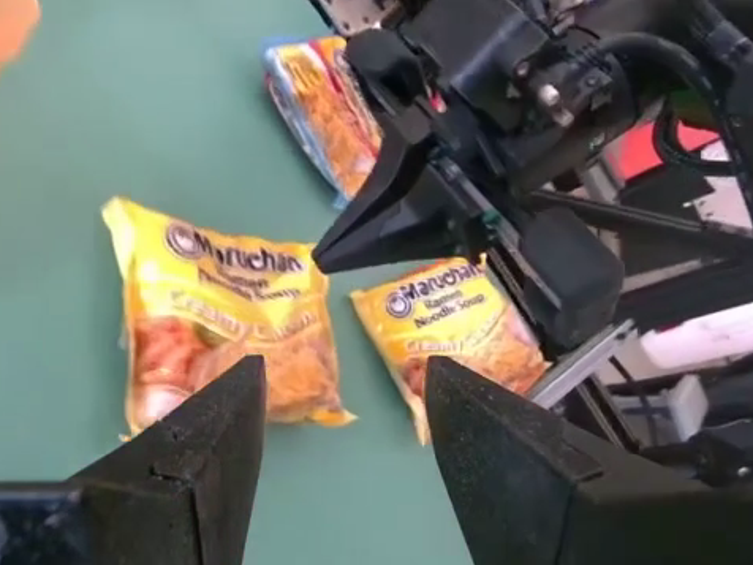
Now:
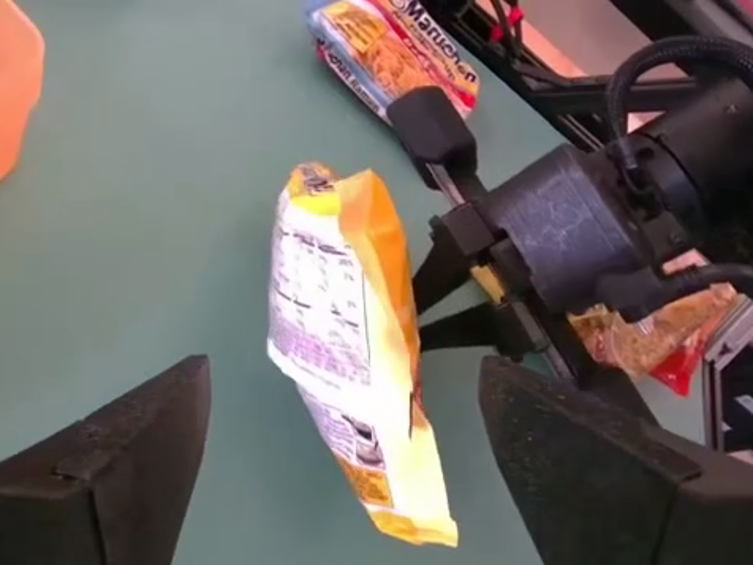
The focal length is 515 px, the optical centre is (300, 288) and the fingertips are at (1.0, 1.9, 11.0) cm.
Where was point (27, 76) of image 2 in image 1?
[12, 32]
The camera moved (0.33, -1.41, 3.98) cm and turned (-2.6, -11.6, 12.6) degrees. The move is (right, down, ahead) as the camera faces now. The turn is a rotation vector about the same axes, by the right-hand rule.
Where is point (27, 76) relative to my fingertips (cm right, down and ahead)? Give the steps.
In image 1: (12, 32)
Lens distortion: small
Corrected for the turn = (12, 32) rotated by (2.6, 11.6, -12.6) degrees = (86, 82)
Parallax in x = 86 - 27 = 59 px
Pixels from centre = 86 - 300 = -214 px
Depth = (focal length × move right - pixels from centre × move ahead) / parallax = (515 × 0.33 - (-214) × 3.98) / 59 = (169.95 - (-851.72)) / 59 = 1021.67 / 59 = 17.3 cm
Right of the camera ≈ -9.3 cm
Down from the camera ≈ -7.2 cm
From the fingertips = (right, down, depth) - fingertips = (-9.3, -7.2, 17.3) - (1.0, 1.9, 11.0) = (-10.3, -9.1, 6.3) cm
Between the fingers? no
